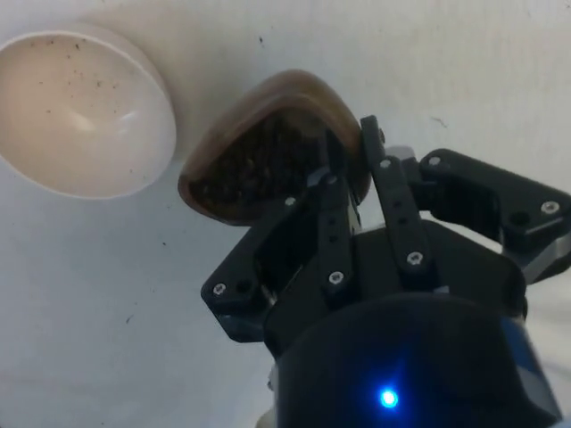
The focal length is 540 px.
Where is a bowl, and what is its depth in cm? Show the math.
Position in the image: (87, 129)
Edges: (87, 24), (87, 198)
Size in pixels = 198 - 24 = 174 px
Actual size ≈ 11.4 cm
Depth = focal length × actual size / size in pixels = 540 × 11.4 / 174 = 35.4 cm
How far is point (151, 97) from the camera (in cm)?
37.3
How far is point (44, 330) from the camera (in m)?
0.56
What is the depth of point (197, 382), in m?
0.63
